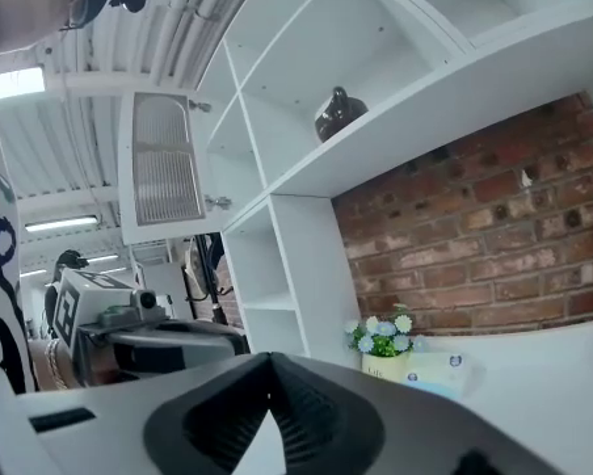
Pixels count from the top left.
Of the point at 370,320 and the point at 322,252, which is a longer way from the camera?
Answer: the point at 322,252
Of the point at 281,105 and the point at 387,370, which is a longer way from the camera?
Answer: the point at 281,105
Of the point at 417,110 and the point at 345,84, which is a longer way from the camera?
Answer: the point at 345,84
